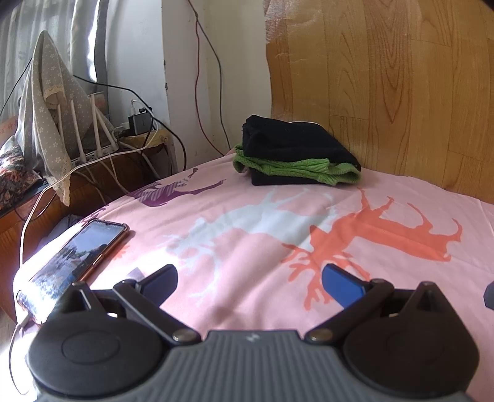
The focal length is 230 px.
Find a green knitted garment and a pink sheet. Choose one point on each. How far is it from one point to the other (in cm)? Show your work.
Green knitted garment: pixel (330, 173), depth ≈ 31.5 cm
Pink sheet: pixel (249, 250), depth ≈ 21.0 cm
Offset in the image plane ≈ 14.6 cm
Depth offset = 31.5 - 21.0 = 10.5 cm
Distance = √(offset in the image plane² + depth offset²) = √(14.6² + 10.5²) = 18.0 cm
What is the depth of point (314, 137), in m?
0.370
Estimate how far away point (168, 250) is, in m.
0.215
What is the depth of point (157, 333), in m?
0.061
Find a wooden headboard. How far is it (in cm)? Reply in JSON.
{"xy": [398, 77], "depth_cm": 31.2}
